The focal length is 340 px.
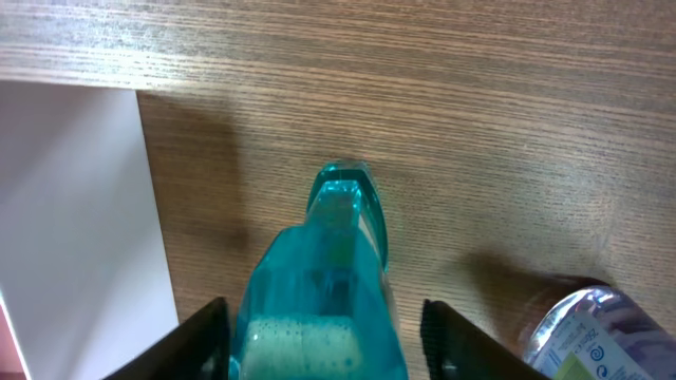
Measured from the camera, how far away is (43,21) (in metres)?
0.180

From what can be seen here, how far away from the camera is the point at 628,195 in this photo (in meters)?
0.179

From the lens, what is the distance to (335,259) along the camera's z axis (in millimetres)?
71

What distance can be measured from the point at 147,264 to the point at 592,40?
25.7cm

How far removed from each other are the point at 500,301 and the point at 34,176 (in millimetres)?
230

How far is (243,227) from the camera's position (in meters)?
0.200

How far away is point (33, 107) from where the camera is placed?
0.406 ft

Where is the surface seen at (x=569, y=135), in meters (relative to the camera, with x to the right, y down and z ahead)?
(0.121, -0.027, 0.174)

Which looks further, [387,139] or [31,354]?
[387,139]

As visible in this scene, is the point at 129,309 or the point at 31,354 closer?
the point at 31,354

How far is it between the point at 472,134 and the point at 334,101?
74 millimetres

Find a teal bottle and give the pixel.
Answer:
(322, 285)

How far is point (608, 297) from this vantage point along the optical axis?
0.182 meters

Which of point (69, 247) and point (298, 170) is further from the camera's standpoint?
point (298, 170)

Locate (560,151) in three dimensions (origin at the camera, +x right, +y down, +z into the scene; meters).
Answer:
(0.117, -0.020, 0.177)

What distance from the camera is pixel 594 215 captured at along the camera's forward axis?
18.3cm

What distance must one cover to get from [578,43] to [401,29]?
8.5cm

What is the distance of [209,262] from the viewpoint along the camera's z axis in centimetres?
20.7
